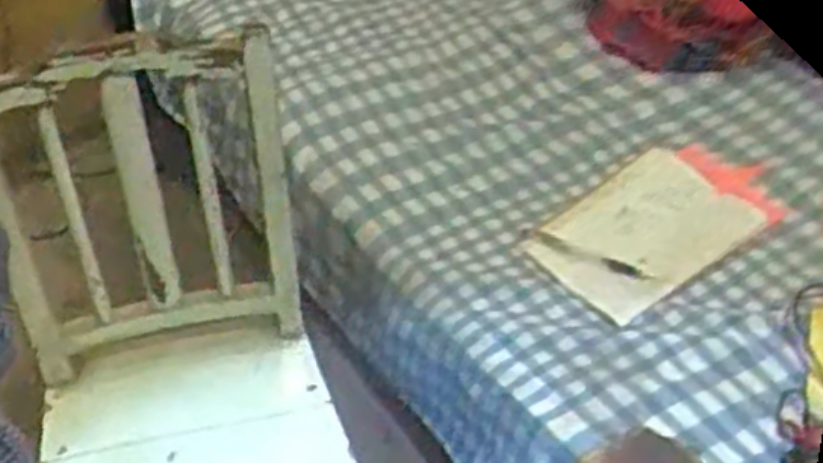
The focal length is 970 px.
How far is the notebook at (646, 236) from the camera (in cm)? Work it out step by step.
Opposite edges: (520, 246), (772, 213)
True size ≈ 30.2 cm
Size in pixels = √((772 - 520)² + (246 - 213)²) = 254 px
Distance = focal length × true size / size in pixels = 970 × 30.2 / 254 = 115.3 cm
